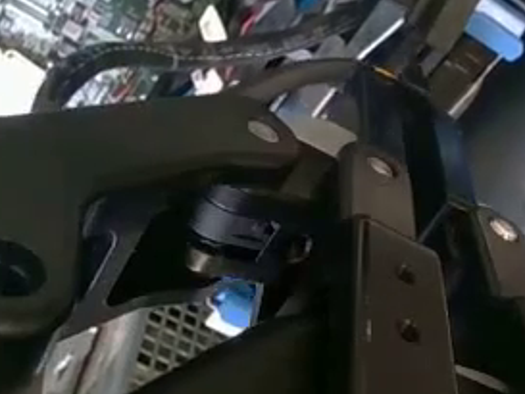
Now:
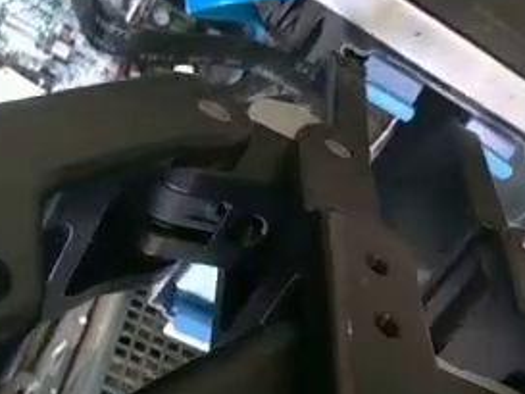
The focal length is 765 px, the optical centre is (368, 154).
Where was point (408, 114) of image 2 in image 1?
[515, 51]
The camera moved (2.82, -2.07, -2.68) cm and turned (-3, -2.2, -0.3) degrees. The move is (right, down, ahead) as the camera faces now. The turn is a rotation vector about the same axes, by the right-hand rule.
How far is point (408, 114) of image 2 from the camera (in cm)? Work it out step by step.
In image 1: (515, 51)
Lens distortion: small
Without the rotation = (515, 51) rotated by (3, 2.2, 0.3) degrees = (548, 10)
Shift in x = 548 - 408 = 140 px
Pixels from centre = 548 - 368 = 180 px
Depth = (focal length * move right - pixels from centre * move ahead) / shift = (765 * 2.82 - 180 * (-2.68)) / 140 = (2157.3 - (-482.4)) / 140 = 2639.7 / 140 = 18.9 cm
